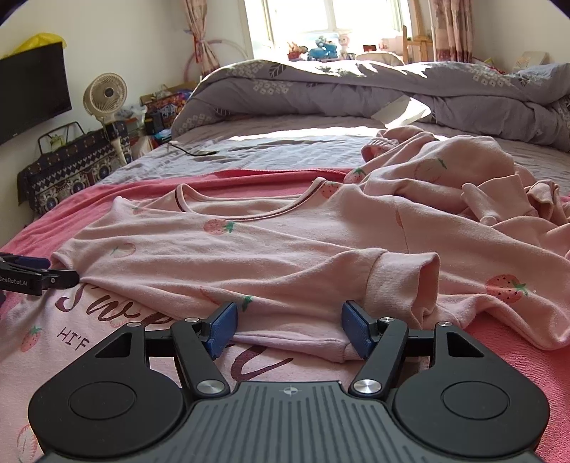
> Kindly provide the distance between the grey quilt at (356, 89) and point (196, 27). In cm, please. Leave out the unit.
212.2
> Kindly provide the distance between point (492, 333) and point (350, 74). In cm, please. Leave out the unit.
85.5
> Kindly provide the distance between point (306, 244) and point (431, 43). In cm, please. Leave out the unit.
234.9
